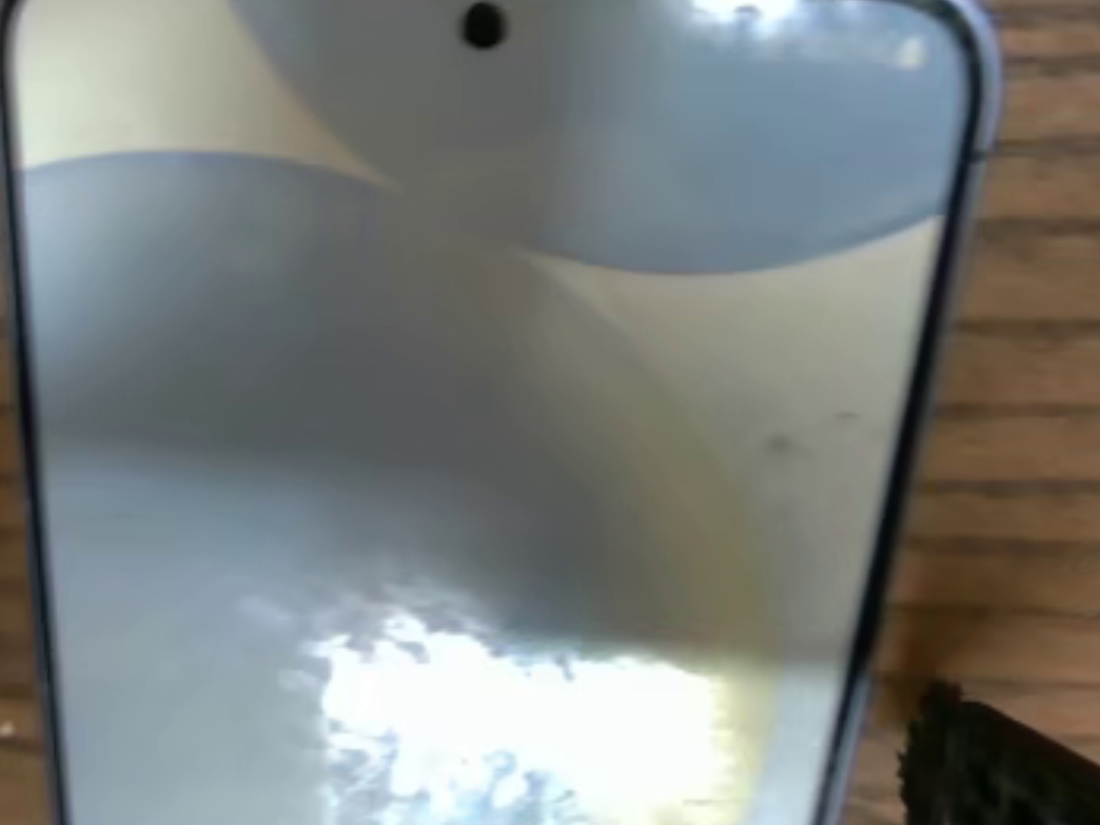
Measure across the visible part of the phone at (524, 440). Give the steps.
Real size ≈ 8.2 cm
Edge pixels: (23, 440), (911, 440)
Size in pixels = 911 - 23 = 888 px
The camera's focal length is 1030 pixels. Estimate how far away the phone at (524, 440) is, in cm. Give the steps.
Depth = focal length * real size / size in pixels = 1030 * 8.2 / 888 = 9.5 cm
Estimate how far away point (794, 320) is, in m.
0.090
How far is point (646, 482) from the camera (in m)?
0.096
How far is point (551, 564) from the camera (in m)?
0.099
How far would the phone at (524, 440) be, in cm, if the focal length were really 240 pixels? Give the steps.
Depth = focal length * real size / size in pixels = 240 * 8.2 / 888 = 2.2 cm
